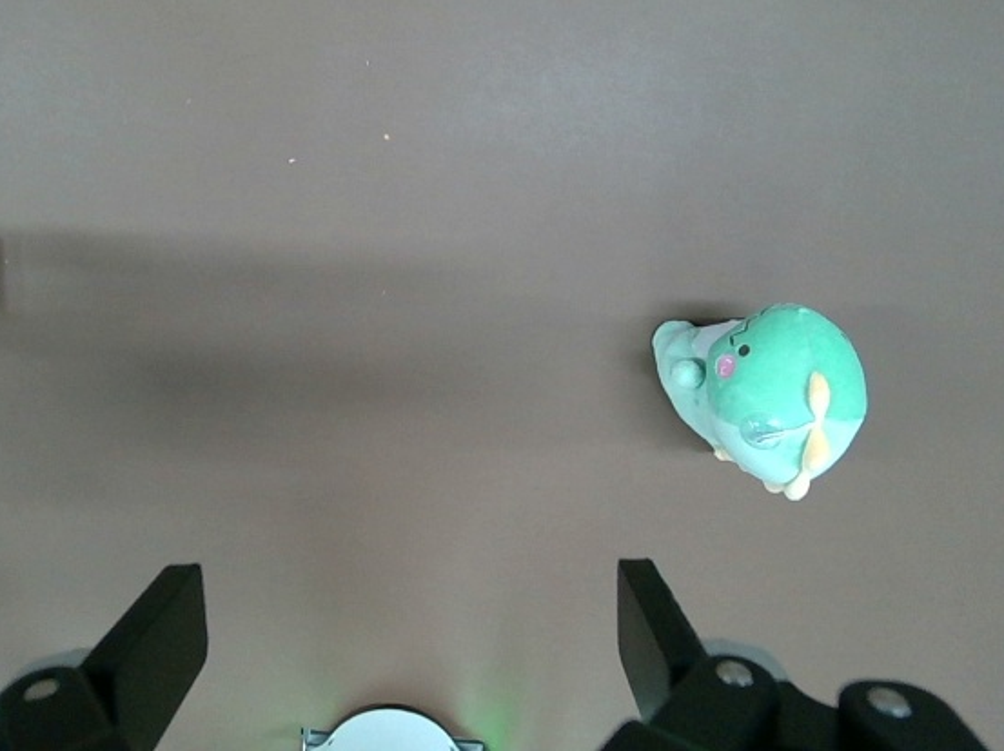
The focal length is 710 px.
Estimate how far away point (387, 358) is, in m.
0.63
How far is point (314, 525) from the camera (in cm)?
66.9
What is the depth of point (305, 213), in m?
0.60
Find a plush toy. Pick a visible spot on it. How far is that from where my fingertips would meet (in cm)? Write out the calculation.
Where the fingertips would meet: pixel (412, 574), depth ≈ 16.4 cm
Plush toy: pixel (767, 383), depth ≈ 45.5 cm
Forward = object depth - fingertip depth = 45.5 - 16.4 = 29.1 cm
Right of the fingertips ≈ 21.2 cm
Down from the fingertips ≈ -1.7 cm
Total distance = √(forward² + right² + down²) = √(29.1² + 21.2² + (-1.7)²) = 36.0 cm
